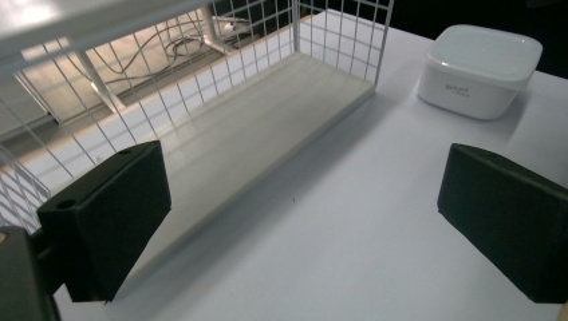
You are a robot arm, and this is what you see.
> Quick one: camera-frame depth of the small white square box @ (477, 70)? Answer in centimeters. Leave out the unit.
33.1
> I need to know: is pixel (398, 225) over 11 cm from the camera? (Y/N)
Y
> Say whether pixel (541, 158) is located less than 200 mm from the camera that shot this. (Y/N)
N
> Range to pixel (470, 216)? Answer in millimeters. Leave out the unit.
83
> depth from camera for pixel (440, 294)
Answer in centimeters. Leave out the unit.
23.2
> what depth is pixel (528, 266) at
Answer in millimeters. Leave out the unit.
68
